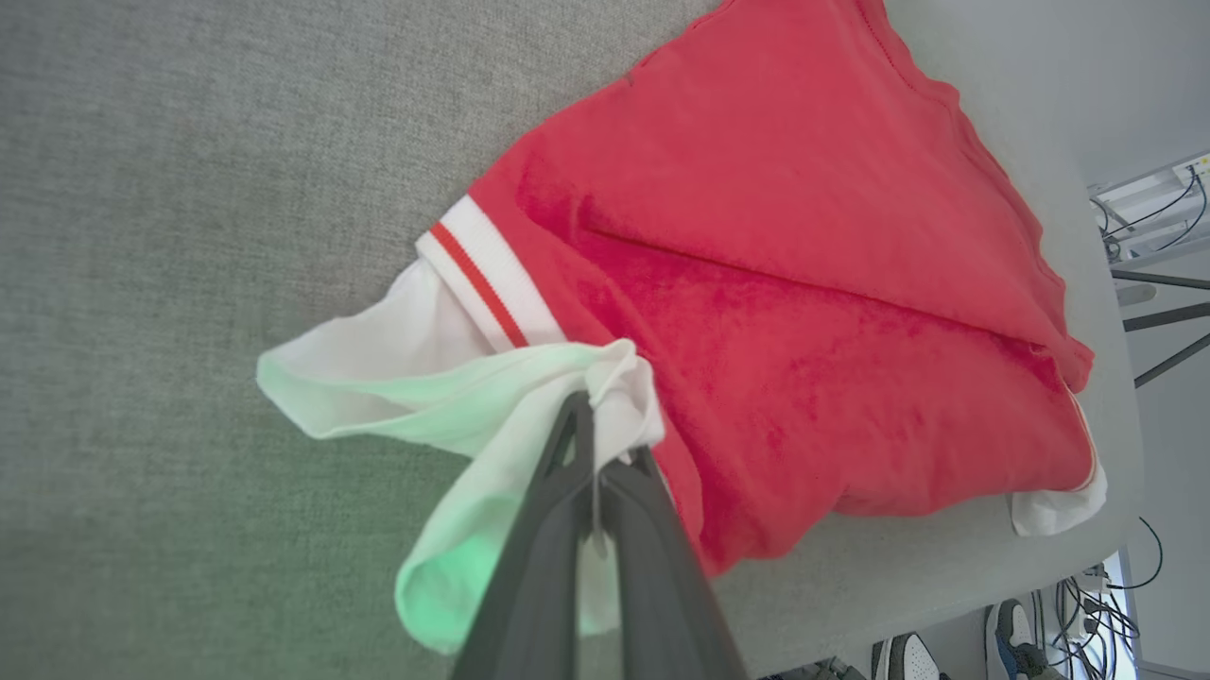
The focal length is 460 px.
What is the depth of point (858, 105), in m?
0.217
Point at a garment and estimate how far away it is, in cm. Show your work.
Position in the image: (758, 215)
Opposite edges: (605, 88), (888, 514)
Size in pixels = √((888 - 605)² + (514 - 88)²) = 511 px
Physical size ≈ 19.7 cm
Distance from the camera = focal length · physical size / size in pixels = 460 · 19.7 / 511 = 17.7 cm
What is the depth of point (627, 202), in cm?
14.6
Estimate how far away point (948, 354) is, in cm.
22.0
